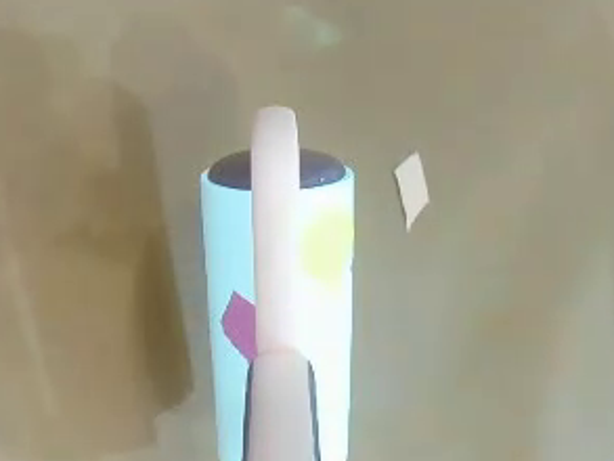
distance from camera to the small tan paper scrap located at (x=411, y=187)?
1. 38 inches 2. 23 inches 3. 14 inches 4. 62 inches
3. 14 inches
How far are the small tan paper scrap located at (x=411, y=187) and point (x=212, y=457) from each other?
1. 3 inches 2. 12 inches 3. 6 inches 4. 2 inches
3. 6 inches
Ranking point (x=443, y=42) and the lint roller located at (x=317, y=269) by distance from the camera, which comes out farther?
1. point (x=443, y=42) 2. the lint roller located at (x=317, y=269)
1. point (x=443, y=42)
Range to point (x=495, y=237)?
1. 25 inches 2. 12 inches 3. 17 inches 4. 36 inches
3. 17 inches
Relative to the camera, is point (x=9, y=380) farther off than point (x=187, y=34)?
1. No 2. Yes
1. No
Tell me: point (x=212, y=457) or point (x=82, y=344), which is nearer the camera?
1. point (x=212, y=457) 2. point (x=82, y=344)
2. point (x=82, y=344)
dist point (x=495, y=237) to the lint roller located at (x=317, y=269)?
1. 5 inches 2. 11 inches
2. 11 inches
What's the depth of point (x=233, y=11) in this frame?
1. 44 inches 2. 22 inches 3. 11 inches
3. 11 inches
